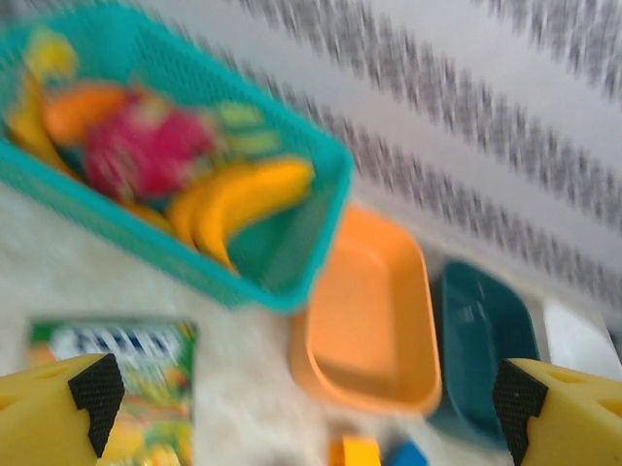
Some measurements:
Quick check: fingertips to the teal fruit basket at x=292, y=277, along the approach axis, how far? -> That'd be 24.3 centimetres.
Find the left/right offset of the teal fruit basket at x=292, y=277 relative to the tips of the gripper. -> For the teal fruit basket at x=292, y=277: 1.5 centimetres left.
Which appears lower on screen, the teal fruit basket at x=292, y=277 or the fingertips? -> The fingertips are lower in the photo.
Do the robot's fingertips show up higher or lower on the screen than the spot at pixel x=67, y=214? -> In the shot, the robot's fingertips appear lower than the spot at pixel x=67, y=214.
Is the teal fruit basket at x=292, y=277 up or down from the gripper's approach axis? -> To aim directly at the teal fruit basket at x=292, y=277, the end effector must shift, in its own frame, down.
